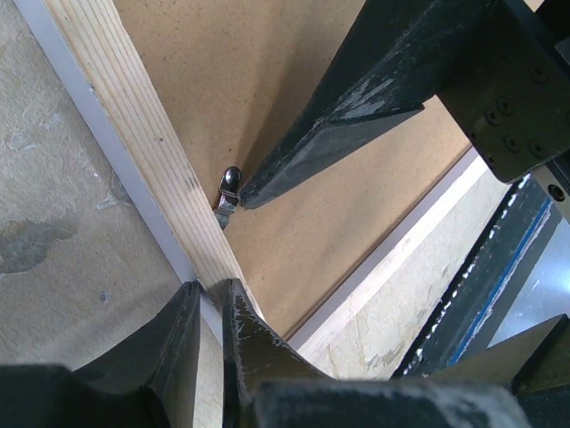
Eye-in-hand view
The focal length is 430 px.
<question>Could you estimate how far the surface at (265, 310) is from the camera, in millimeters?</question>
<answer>180 mm</answer>
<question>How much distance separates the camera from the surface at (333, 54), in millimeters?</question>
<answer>165 mm</answer>
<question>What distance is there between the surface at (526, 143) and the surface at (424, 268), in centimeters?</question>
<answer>17.4 cm</answer>
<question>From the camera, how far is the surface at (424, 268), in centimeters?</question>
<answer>29.6 cm</answer>
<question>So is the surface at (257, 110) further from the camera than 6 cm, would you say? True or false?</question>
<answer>true</answer>
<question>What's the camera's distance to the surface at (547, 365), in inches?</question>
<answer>4.3 in</answer>
